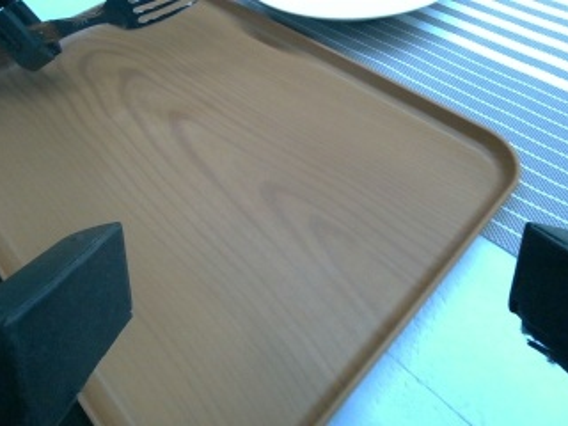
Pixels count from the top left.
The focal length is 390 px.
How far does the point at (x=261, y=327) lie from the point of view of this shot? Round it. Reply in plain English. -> The camera sees the point at (x=261, y=327) at a depth of 19cm.
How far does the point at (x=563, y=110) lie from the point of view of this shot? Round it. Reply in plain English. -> The camera sees the point at (x=563, y=110) at a depth of 27cm.
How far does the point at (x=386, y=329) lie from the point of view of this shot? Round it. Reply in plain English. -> The camera sees the point at (x=386, y=329) at a depth of 19cm.
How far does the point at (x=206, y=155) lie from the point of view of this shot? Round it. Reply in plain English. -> The camera sees the point at (x=206, y=155) at a depth of 26cm.
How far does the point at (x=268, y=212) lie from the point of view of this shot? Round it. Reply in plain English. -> The camera sees the point at (x=268, y=212) at a depth of 23cm.
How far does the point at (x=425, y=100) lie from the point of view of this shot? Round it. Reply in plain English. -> The camera sees the point at (x=425, y=100) at a depth of 26cm.
